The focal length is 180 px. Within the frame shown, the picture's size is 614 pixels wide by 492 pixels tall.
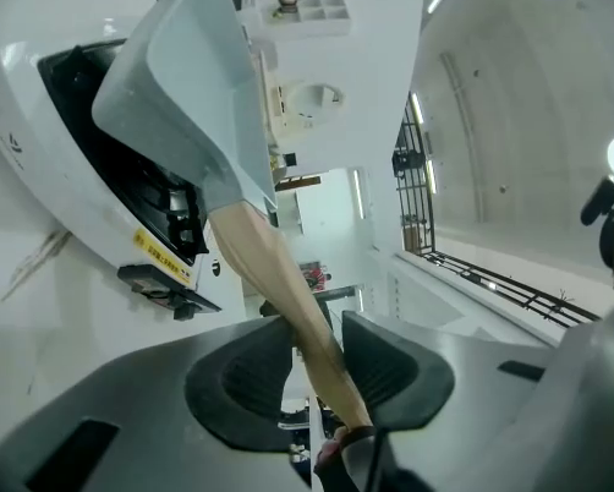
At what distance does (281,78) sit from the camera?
1.642 metres

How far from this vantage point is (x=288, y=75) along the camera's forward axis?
64.32 inches

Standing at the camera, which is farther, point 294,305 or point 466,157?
point 466,157

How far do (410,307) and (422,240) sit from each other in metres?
1.621

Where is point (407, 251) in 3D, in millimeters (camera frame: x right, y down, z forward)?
(2315, 160, 3932)

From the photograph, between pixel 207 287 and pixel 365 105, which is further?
pixel 365 105

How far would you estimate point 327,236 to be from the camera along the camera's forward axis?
4.522 m

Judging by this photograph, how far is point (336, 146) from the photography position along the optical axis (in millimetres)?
1917

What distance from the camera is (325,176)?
13.505ft

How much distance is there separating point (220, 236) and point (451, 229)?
6341 mm

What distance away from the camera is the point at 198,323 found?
28.7cm

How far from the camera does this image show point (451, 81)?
3105 mm

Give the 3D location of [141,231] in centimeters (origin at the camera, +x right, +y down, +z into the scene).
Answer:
(-13.7, -0.8, 12.3)

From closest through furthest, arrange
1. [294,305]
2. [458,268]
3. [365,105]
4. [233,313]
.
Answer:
[294,305]
[233,313]
[365,105]
[458,268]

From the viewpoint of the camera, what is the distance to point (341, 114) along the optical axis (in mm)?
1801

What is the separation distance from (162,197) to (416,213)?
4.496 meters

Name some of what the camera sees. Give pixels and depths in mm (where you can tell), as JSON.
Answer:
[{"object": "pan", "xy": [187, 75]}, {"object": "handle", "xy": [272, 272], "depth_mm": 91}]

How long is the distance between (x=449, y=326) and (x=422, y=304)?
126.7 centimetres
